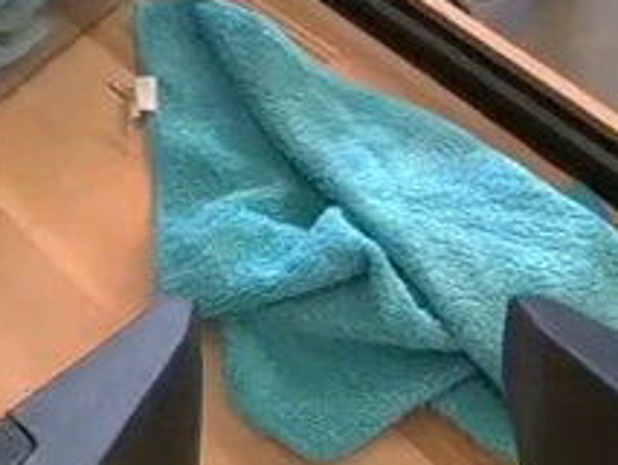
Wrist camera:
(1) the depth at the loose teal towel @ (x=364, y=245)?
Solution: Roughly 34.9 cm from the viewpoint.
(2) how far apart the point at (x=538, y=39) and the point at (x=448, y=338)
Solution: Straight line: 134.3 cm.
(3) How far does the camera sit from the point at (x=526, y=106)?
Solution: Maybe 42.0 cm.
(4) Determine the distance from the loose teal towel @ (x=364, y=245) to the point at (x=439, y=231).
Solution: 3.8 cm
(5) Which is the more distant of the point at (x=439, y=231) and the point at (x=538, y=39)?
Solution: It would be the point at (x=538, y=39).
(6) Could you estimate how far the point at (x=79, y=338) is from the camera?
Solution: Approximately 37.1 cm.
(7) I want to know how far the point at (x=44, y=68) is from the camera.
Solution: Approximately 43.8 cm.
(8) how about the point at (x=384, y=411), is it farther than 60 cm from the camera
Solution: no
